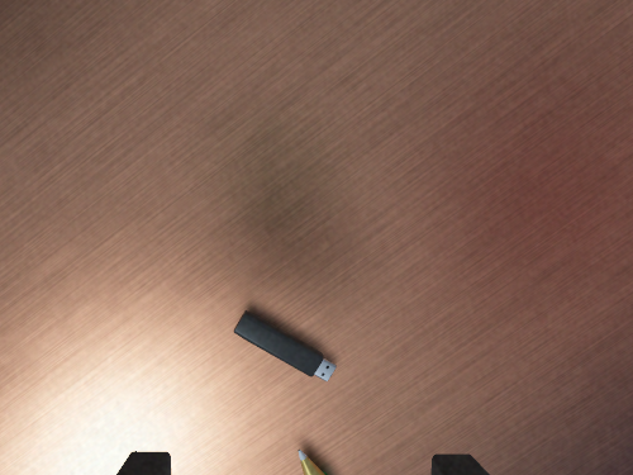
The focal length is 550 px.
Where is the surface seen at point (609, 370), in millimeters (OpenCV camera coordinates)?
(121, 56, 240)

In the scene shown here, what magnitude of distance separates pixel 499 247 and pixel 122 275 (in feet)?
0.51

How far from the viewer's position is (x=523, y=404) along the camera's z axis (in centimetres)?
23.9

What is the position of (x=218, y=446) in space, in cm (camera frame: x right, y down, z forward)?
(-4.2, 9.0, 23.1)

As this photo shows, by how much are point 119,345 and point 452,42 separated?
180 millimetres

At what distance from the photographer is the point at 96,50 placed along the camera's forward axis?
0.21 meters

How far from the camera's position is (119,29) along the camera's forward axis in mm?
208

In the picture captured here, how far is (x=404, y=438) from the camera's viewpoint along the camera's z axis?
23.7 centimetres

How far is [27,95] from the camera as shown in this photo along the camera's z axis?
20.8 centimetres

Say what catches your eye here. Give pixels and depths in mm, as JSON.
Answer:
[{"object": "plug", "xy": [284, 346], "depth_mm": 221}]

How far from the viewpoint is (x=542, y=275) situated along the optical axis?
0.765 ft

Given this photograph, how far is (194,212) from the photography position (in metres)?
0.22

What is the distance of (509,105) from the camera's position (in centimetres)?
22.4

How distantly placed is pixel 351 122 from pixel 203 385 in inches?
4.89
